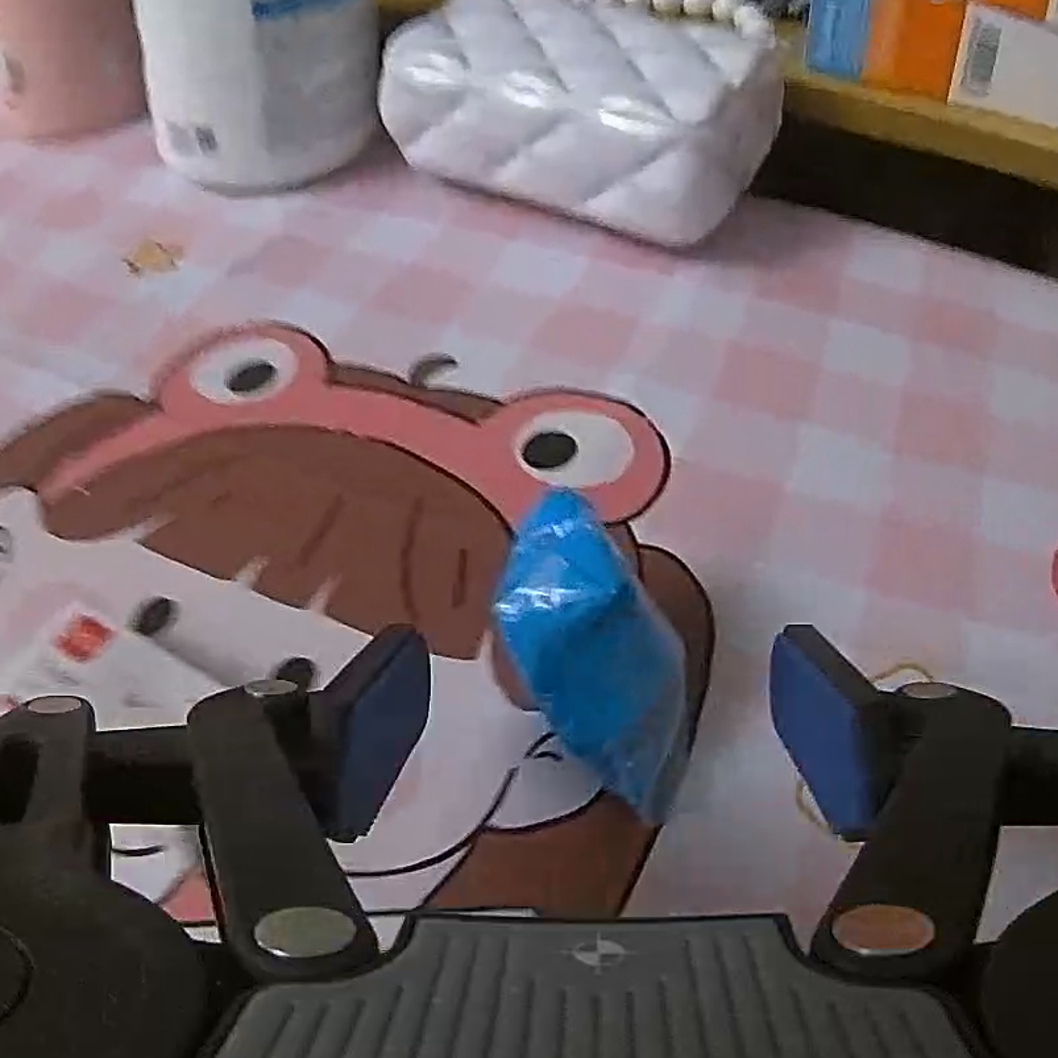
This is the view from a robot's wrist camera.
Would a 50 mm slot accommodate the blue packet widthwise? (yes/no)

Yes

